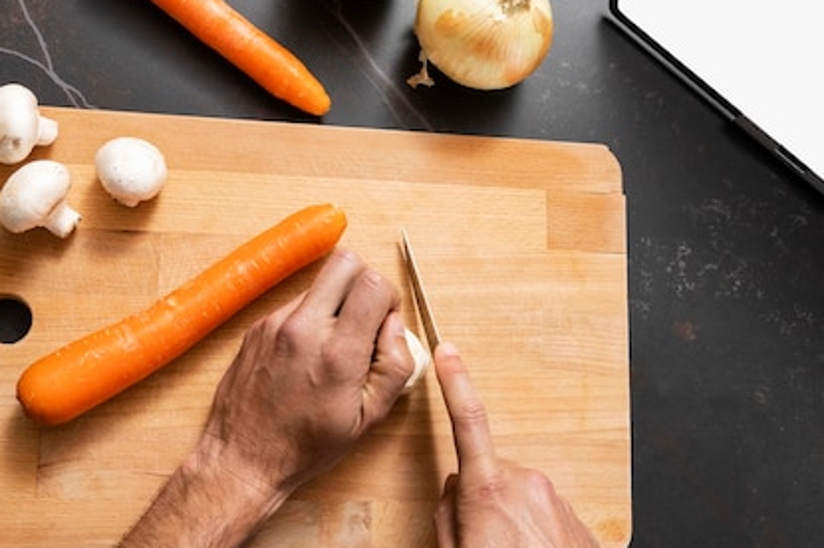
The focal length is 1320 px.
Query: What's the end-to-end length of the carrot on cutting board near x=175, y=320? (Unit: meters)
Result: 0.210 meters
Query: Tell me the distance between the camera and the carrot on cutting board near x=175, y=320. (Unit: meters)
Result: 0.744 meters
Query: what's the real distance the carrot on cutting board near x=175, y=320 to the onion near x=483, y=24
(Unit: meters)
Result: 0.244 meters
Query: The carrot on cutting board near x=175, y=320 — how wide is it in reality? (Unit: meters)
Result: 0.031 meters
Query: depth from camera for the onion near x=483, y=24
(Unit: meters)
Result: 0.760 meters
